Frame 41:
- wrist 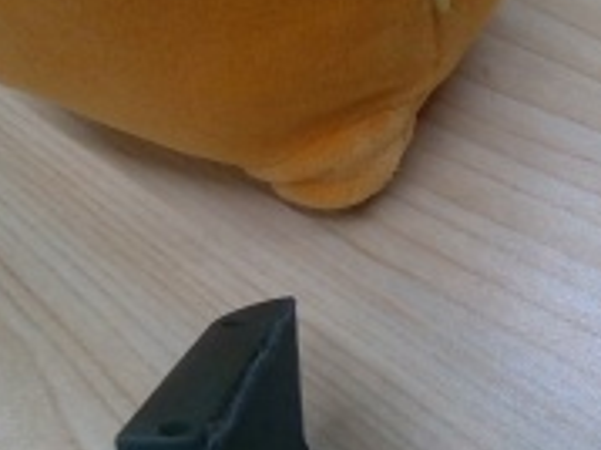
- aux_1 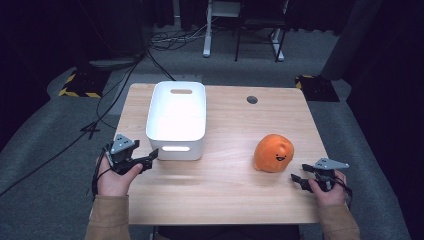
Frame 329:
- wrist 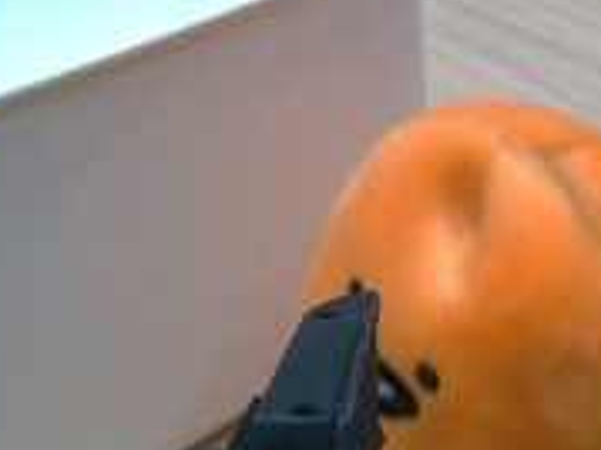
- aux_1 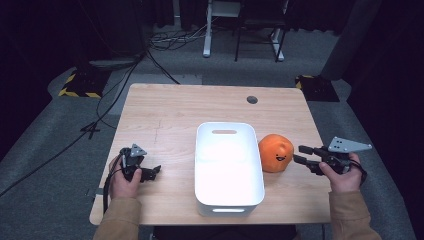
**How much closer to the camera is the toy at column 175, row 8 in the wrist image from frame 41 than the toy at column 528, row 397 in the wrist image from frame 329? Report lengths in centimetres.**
2.5cm

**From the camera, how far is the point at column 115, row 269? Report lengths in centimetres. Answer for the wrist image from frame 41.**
Approximately 13.4cm

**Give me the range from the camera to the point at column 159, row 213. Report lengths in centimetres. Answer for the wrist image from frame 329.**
Approximately 20.3cm

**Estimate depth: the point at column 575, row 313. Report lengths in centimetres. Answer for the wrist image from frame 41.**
Approximately 11.3cm

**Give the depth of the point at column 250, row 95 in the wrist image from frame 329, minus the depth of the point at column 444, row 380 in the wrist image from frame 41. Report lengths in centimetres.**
8.9cm

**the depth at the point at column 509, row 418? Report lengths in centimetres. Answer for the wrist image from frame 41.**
Approximately 10.5cm

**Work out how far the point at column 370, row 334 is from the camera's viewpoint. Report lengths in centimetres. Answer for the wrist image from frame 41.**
Approximately 11.8cm

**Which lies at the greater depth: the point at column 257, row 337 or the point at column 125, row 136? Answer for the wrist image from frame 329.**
The point at column 257, row 337

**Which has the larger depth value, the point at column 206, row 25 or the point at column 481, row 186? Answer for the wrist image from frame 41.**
The point at column 481, row 186

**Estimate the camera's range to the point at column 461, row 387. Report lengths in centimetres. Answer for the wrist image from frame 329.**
Approximately 13.1cm

